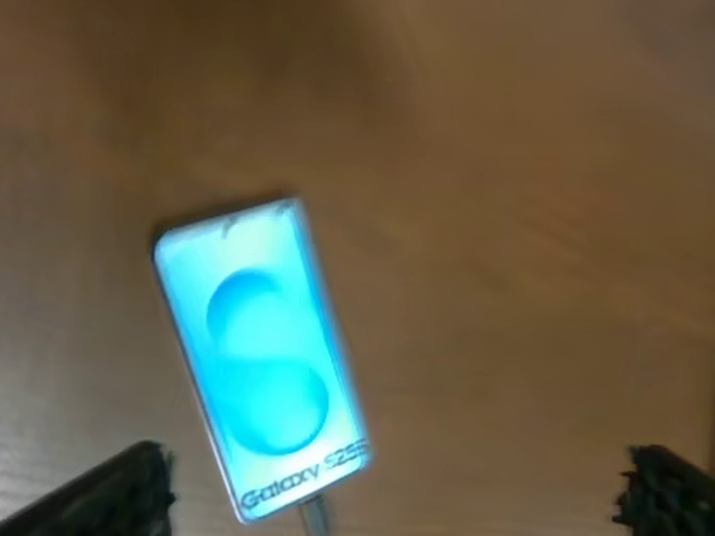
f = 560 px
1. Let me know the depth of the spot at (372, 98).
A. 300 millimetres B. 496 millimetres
A
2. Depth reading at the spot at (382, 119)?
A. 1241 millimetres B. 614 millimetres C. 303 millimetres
C
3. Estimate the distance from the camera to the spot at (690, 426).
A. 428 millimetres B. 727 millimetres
A
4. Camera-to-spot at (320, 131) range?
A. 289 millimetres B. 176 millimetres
A
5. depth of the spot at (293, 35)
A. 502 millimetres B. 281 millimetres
B
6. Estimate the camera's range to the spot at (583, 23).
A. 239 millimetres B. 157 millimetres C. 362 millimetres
C
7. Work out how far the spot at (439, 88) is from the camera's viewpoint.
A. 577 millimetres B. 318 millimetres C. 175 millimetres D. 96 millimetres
B
